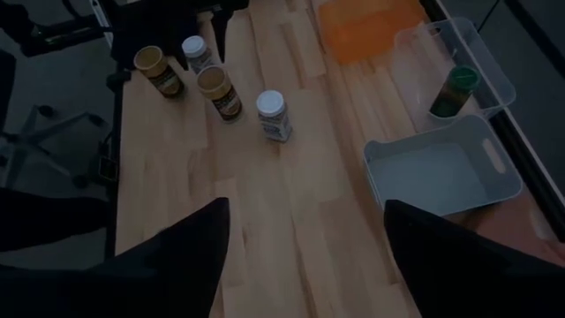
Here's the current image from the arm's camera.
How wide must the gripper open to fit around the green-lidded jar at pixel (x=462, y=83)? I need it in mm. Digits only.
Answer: 42
